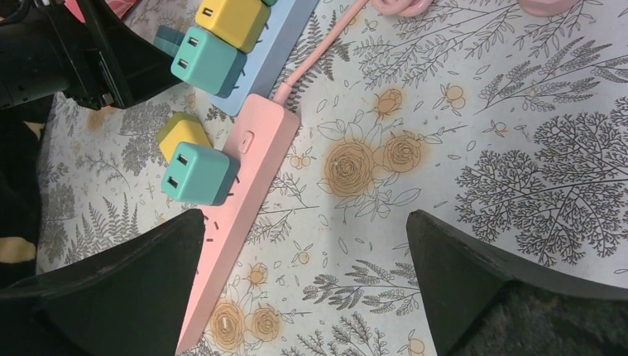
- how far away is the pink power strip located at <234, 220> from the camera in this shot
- About 28.2cm.
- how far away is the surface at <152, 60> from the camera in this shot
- About 31.8cm.
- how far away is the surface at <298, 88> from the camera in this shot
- About 30.1cm.
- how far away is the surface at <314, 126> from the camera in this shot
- About 28.9cm.
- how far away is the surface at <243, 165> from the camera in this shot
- About 28.2cm.
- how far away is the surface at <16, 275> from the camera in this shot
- About 45.4cm.
